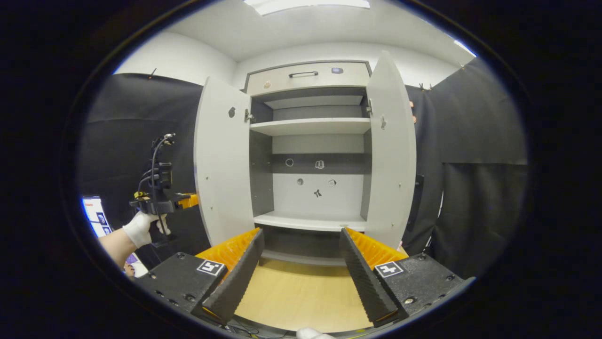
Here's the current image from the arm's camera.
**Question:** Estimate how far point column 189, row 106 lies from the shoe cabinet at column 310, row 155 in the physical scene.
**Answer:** 101.8 cm

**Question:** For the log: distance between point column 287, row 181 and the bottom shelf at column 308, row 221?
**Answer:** 32.6 cm

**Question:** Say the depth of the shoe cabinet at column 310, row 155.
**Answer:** 85.9 cm

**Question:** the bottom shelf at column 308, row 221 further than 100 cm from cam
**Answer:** No

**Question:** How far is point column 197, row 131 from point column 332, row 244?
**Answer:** 82.0 cm

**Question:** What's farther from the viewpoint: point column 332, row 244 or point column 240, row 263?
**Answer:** Point column 332, row 244

